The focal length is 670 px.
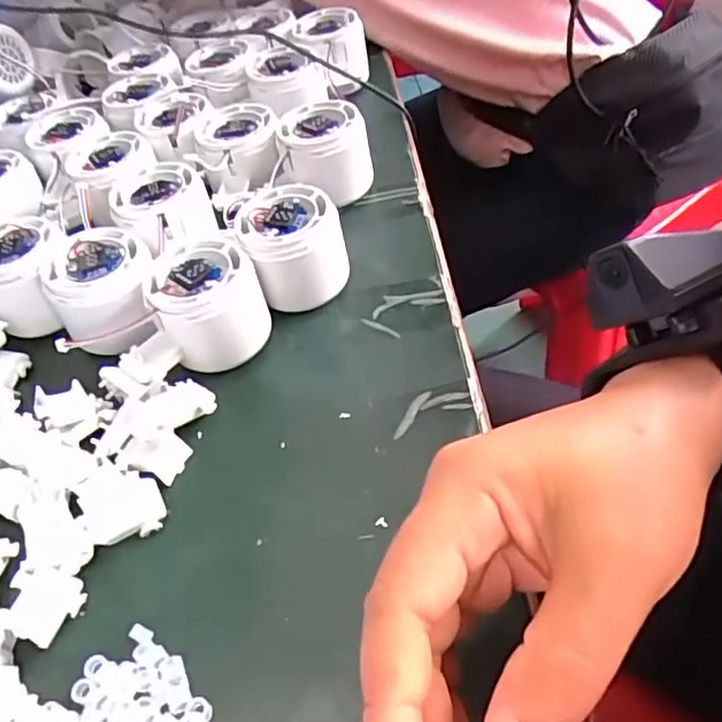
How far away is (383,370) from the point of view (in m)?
0.347

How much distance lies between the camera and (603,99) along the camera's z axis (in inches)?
24.77

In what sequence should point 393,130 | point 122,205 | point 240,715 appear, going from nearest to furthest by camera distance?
point 240,715
point 122,205
point 393,130

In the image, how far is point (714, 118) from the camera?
643mm

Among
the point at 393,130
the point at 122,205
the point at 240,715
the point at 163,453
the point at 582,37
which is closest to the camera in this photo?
the point at 240,715

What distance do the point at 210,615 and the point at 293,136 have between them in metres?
0.289

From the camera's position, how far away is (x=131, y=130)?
459mm

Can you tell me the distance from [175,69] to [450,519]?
1.604 feet

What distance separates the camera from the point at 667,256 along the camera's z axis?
0.744 ft

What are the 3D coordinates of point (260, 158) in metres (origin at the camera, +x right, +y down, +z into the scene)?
(-0.066, -0.133, 0.438)

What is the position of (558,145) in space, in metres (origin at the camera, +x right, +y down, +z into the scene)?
(0.197, -0.215, 0.665)

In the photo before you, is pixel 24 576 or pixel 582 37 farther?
pixel 582 37

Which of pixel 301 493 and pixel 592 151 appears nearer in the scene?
pixel 301 493

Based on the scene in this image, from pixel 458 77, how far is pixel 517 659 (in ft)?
1.945

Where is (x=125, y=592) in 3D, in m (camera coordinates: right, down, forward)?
(-0.100, 0.099, 0.284)

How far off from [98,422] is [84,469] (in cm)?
2.9

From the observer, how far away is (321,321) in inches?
15.05

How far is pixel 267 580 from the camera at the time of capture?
280 mm

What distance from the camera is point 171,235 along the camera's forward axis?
1.310 feet

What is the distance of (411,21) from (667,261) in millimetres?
462

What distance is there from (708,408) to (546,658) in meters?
0.103

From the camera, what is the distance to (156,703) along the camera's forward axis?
0.248m

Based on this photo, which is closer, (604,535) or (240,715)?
(604,535)
